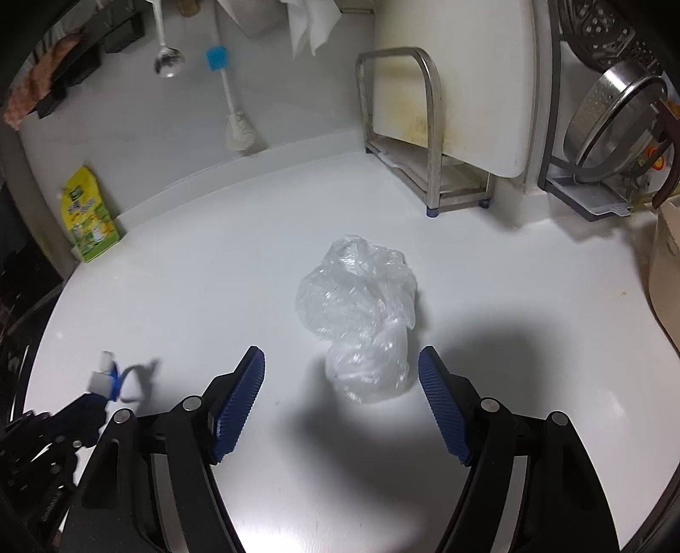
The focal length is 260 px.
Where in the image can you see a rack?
(425, 141)

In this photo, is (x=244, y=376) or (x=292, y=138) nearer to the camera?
(x=244, y=376)

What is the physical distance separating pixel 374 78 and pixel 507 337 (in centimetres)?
35.5

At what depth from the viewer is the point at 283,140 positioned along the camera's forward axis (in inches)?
14.30

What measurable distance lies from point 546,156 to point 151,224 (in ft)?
1.881

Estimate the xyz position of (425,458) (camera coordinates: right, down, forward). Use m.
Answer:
(0.045, 0.091, 0.115)

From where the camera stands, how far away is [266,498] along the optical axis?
10.8cm

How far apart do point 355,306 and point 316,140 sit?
347 millimetres

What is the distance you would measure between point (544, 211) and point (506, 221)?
52 mm

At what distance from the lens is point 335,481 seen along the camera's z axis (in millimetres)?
113

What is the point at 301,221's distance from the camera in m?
0.275

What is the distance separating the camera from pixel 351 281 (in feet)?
0.470

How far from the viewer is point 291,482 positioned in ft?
0.377

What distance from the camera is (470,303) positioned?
17.7 centimetres

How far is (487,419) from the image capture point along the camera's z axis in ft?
0.214

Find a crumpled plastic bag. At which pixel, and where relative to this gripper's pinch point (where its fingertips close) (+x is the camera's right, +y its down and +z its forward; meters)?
[361,311], offset (0.010, -0.026, 0.006)

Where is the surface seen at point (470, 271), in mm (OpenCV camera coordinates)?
(106, -16, 196)

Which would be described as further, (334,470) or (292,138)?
(292,138)

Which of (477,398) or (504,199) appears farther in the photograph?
(504,199)
